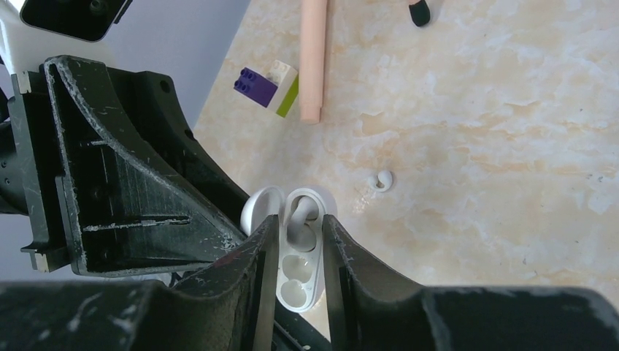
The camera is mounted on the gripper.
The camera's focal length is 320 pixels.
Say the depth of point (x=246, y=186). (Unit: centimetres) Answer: 46.8 cm
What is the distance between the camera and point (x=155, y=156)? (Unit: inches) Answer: 5.8 in
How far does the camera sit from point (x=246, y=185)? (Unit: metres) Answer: 0.468 m
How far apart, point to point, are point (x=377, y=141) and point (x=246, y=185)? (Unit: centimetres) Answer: 20.7 cm
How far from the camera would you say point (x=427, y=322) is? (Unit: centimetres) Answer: 3.4 cm
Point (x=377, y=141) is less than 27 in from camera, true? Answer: Yes
